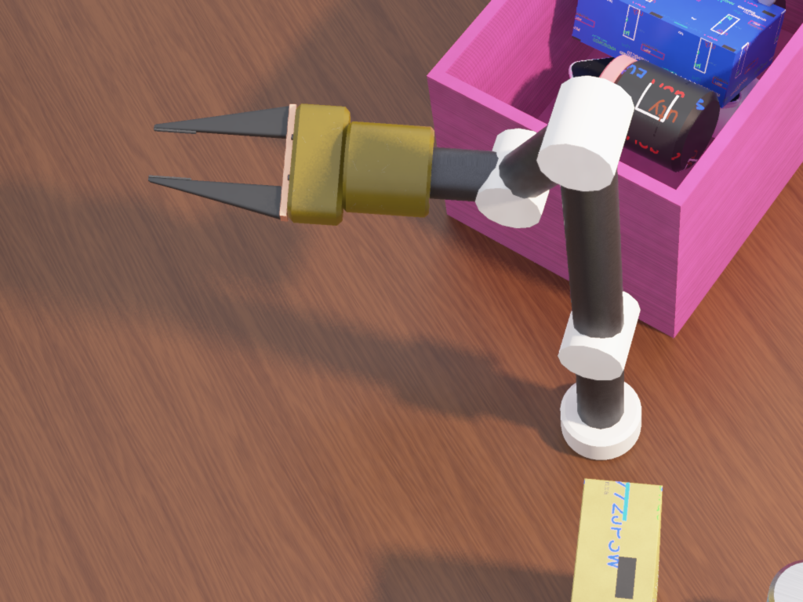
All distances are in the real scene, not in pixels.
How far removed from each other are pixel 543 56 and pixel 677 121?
0.705 feet

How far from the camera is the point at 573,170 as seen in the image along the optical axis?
125.3 cm

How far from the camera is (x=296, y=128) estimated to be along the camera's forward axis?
1.45 m

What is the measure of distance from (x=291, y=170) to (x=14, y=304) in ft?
1.49

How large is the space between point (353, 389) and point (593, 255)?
0.40 meters

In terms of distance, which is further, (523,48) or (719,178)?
(523,48)

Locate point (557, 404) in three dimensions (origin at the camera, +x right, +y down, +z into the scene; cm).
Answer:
(14.3, 9.5, 165.8)

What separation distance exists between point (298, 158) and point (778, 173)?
0.51 m

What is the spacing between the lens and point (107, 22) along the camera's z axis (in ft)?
6.41

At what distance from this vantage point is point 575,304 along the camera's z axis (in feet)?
4.72

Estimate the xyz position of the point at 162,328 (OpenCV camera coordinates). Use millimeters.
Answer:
(-231, 27, 1744)

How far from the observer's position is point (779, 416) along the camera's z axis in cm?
162.8

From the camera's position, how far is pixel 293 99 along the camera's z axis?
187.2 cm

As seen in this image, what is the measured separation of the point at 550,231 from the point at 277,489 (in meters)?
0.34

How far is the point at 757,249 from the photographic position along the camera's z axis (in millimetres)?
1721

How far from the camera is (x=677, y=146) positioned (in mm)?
1594

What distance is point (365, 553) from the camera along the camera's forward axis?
63.05 inches

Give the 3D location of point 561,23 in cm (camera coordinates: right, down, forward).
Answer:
(15.6, -27.1, 175.8)

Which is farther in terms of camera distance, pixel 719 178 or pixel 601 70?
pixel 601 70

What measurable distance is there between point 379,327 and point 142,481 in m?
0.27
